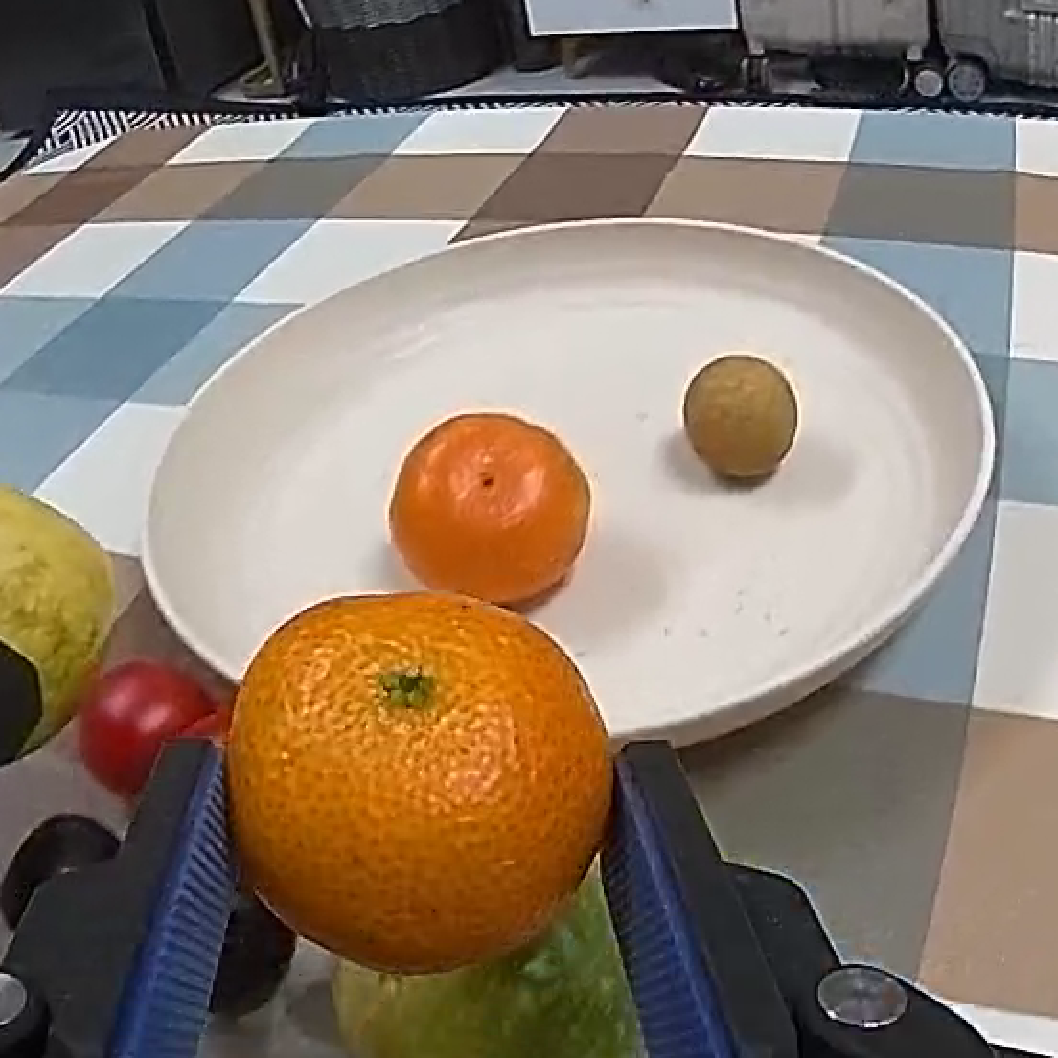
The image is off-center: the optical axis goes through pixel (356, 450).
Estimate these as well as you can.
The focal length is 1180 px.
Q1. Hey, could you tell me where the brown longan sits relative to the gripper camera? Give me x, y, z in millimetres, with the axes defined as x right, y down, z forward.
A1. [73, -16, 259]

